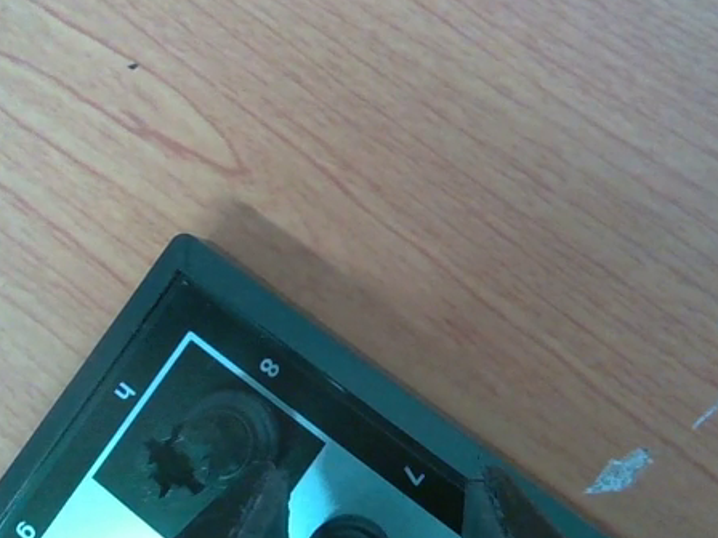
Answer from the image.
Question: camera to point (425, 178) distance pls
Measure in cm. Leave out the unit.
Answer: 13.1

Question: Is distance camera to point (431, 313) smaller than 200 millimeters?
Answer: yes

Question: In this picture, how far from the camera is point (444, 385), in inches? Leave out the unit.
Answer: 4.9

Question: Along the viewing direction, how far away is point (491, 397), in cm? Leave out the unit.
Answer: 12.4

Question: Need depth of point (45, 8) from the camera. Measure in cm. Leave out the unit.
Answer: 14.9

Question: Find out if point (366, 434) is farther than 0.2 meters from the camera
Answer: no

